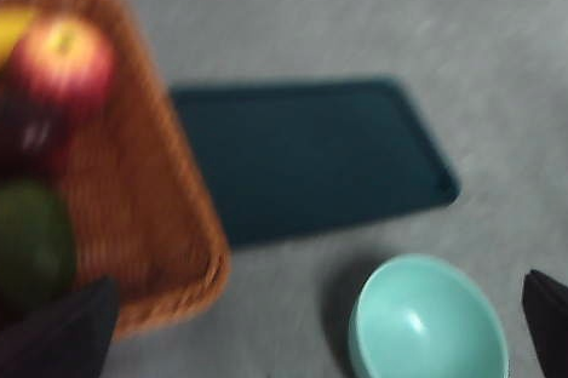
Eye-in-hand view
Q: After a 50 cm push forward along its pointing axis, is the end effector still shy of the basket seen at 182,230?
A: No.
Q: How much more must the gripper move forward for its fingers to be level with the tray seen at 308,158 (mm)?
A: 360 mm.
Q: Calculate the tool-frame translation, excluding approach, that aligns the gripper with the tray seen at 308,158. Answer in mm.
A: Left 14 mm and down 104 mm.
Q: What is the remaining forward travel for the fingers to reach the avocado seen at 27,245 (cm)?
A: 16.7 cm.
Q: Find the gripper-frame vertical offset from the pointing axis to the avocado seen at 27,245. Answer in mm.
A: Down 83 mm.
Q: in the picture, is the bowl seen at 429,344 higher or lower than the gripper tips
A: Lower.
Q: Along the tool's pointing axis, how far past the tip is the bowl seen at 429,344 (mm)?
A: 240 mm.
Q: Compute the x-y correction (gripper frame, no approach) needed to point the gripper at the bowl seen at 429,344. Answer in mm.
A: Right 81 mm and down 212 mm.
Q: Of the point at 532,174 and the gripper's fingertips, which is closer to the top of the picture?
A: The point at 532,174.
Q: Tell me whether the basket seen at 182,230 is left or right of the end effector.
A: Left.
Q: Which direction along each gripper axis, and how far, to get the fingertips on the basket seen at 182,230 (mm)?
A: Left 95 mm, down 104 mm and forward 222 mm.
